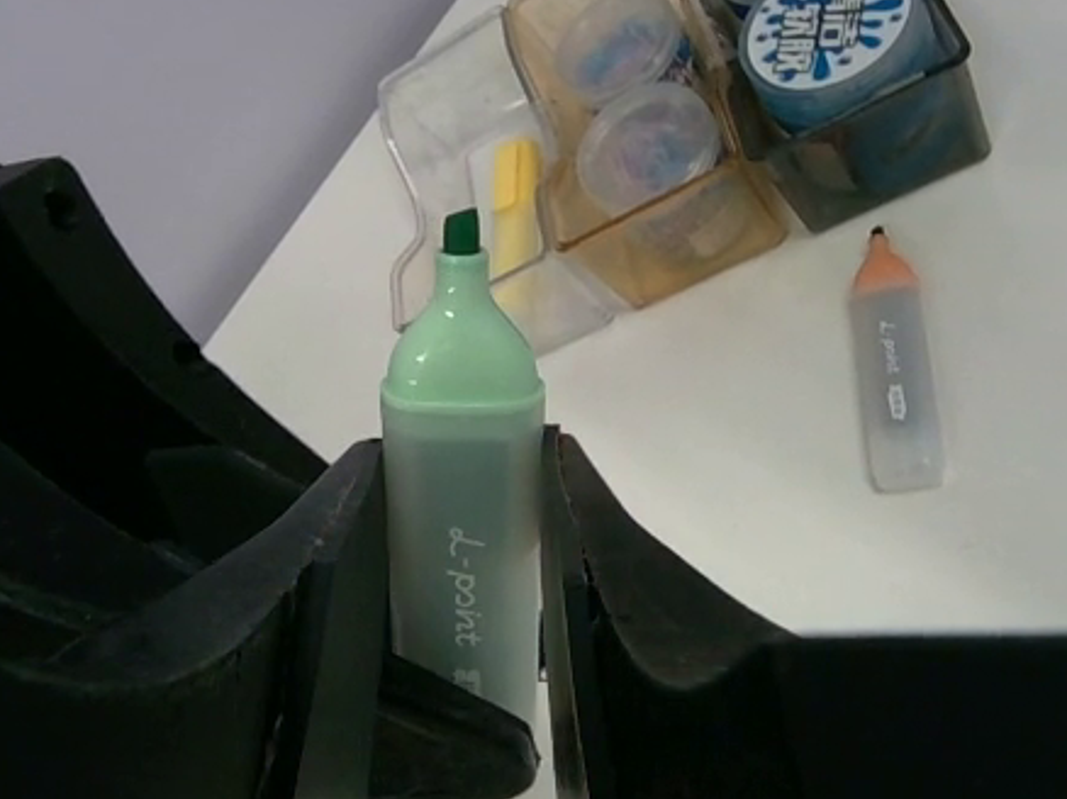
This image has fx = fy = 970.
**Question:** If a robot asked for the item further left, in the camera's view, chose wrongly, which did it take, the pastel green pen at x=466, y=478 or the orange-tipped grey pen at x=895, y=381?
**Answer:** the orange-tipped grey pen

**Question:** Poking the yellow eraser so it drifts away from the orange-tipped grey pen at x=895, y=381: right or left side, as the camera sees it?
**Answer:** right

**Question:** The dark grey box at x=934, y=113 never gets reached by a sideways scan starting at the image centre if the scan goes which way, left or right?
**Answer:** left

**Question:** Counting pixel columns from the left edge, does the dark grey box at x=934, y=113 come before the middle column?
**Answer:** no

